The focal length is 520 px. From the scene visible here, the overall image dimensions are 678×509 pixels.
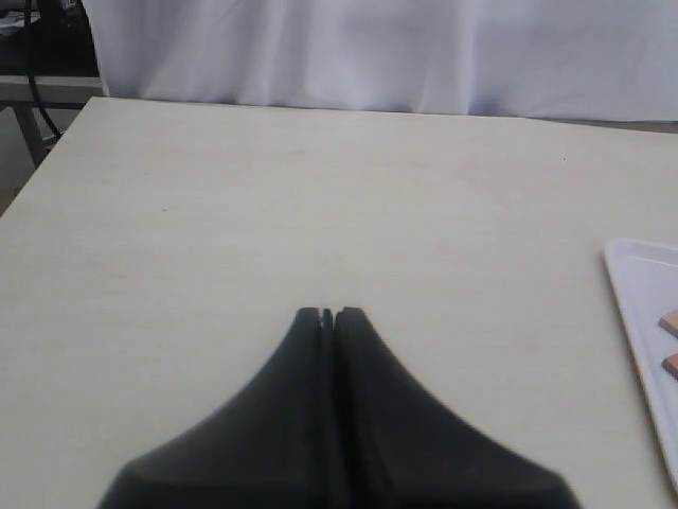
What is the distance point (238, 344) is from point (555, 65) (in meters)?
0.519

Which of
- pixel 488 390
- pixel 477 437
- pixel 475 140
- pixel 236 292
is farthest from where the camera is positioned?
pixel 475 140

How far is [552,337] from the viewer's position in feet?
1.188

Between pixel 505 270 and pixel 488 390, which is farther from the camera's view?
pixel 505 270

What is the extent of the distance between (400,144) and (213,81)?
23.2 cm

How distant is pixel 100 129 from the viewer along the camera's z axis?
561 mm

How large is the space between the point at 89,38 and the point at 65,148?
7.60 inches

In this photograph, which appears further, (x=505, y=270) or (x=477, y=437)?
(x=505, y=270)

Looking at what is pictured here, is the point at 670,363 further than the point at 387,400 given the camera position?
Yes

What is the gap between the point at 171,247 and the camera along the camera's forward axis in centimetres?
41.3

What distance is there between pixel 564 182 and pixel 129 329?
17.15 inches

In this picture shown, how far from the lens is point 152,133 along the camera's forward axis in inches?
22.17

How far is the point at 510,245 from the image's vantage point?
1.462 ft

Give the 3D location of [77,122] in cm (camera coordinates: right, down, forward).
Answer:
(-28.1, -11.7, 57.0)

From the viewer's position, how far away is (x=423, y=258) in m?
0.424

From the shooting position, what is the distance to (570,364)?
1.132ft

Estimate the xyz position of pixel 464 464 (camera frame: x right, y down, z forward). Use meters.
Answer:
(0.014, 0.026, 0.058)

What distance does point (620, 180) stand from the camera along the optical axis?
556 millimetres

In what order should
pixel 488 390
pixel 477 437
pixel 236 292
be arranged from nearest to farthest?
pixel 477 437 → pixel 488 390 → pixel 236 292

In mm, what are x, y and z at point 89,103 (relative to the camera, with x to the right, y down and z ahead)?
(-286, -147, 608)

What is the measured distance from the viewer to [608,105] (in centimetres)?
67.1

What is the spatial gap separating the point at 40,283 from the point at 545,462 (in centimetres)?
34.4

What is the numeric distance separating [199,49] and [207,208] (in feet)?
0.754
